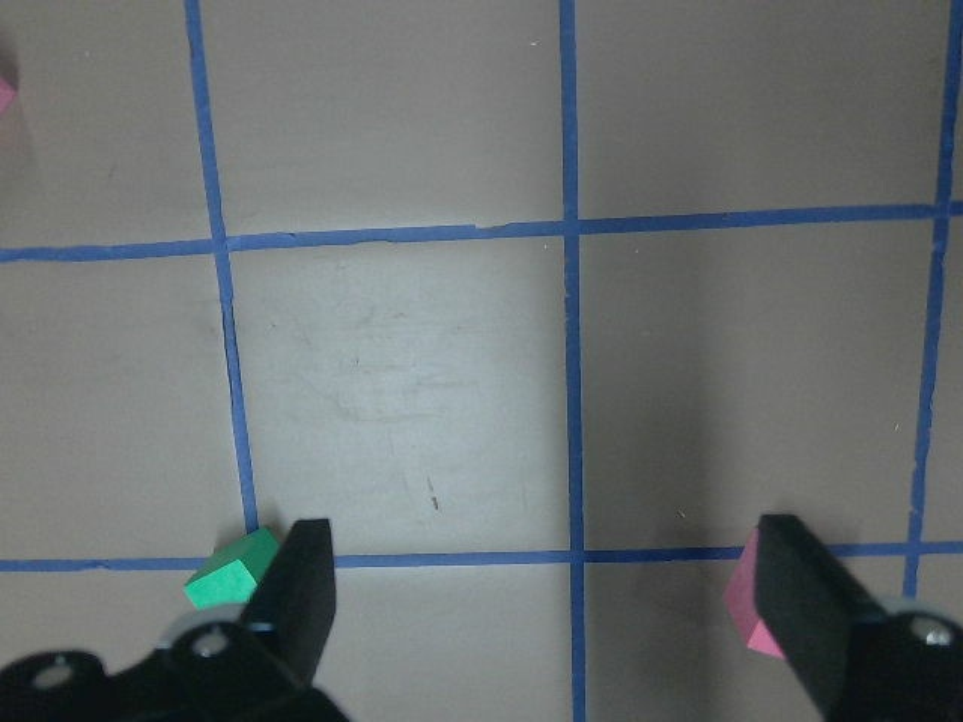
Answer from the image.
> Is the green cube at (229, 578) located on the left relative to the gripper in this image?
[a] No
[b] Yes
b
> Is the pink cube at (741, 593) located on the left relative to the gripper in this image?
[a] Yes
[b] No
b
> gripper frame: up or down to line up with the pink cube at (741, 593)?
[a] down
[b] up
a
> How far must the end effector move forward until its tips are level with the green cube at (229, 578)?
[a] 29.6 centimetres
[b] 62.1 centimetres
a
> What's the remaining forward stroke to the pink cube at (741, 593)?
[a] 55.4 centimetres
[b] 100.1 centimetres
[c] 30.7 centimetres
c
